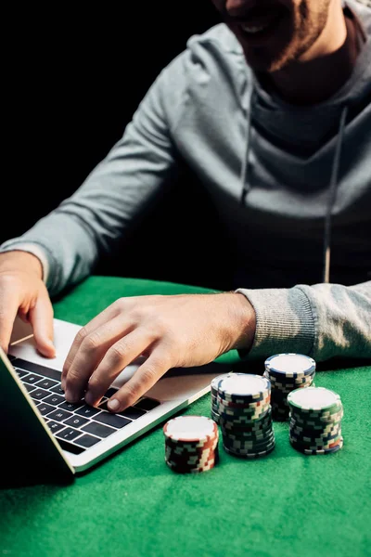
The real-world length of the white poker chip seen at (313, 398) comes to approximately 4 centimeters.
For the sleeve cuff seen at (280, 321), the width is 7 centimeters.
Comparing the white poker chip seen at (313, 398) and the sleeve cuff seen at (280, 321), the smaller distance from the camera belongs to the white poker chip.
